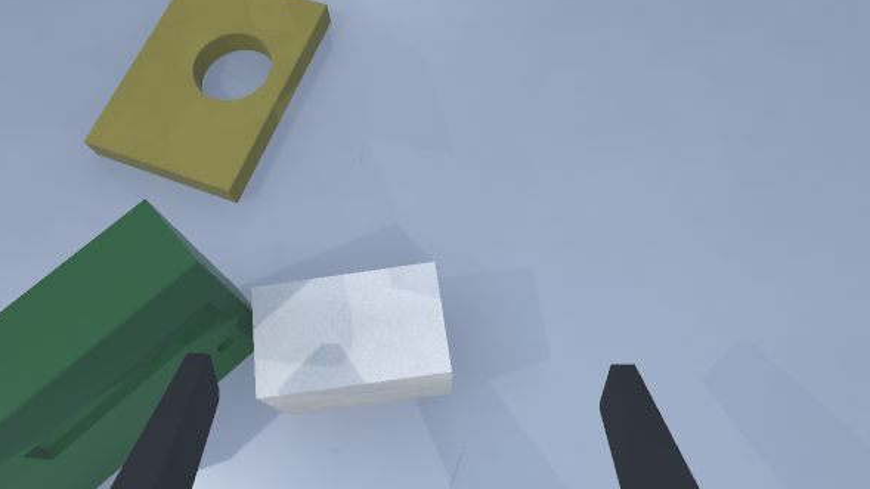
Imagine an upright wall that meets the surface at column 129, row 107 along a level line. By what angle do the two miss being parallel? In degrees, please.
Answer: 90 deg
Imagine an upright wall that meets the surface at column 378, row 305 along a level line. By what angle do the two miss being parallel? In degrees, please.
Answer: 90 deg
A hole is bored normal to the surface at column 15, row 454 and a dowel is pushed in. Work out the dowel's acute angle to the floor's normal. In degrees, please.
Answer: 90 deg
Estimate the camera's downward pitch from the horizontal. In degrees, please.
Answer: 69 deg
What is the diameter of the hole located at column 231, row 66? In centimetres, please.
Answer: 3 cm
